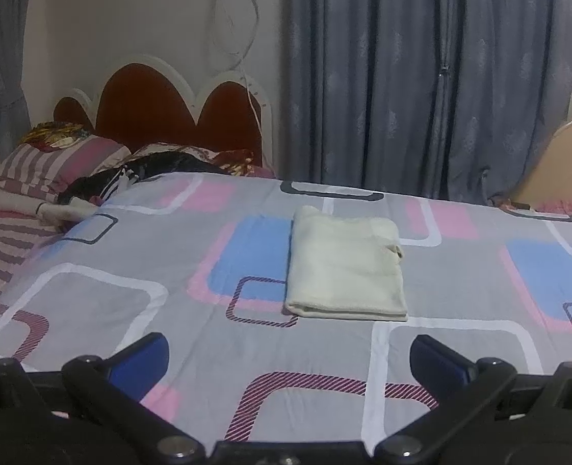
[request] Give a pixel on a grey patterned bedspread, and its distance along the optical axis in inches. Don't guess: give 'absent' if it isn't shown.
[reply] (197,340), 19.0 inches
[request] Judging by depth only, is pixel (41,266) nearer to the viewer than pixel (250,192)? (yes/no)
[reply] Yes.
